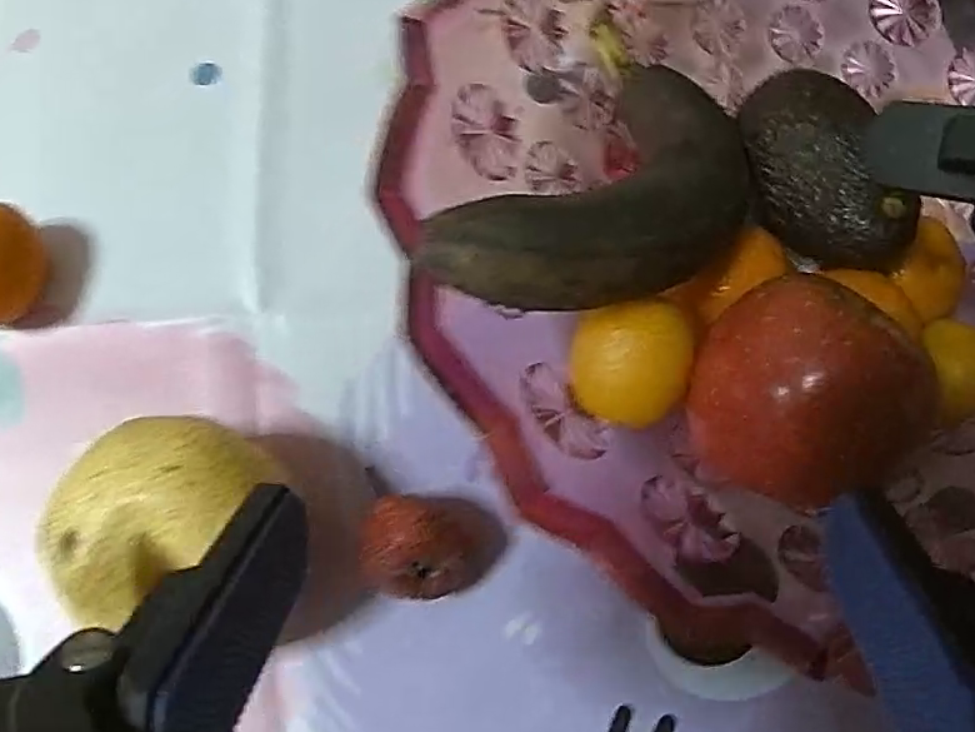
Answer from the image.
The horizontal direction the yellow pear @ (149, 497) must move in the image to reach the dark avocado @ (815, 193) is right.
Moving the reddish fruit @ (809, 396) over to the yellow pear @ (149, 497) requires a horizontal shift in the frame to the left.
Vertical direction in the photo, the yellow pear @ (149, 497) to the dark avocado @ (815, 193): up.
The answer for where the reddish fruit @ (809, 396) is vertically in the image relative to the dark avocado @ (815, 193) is down.
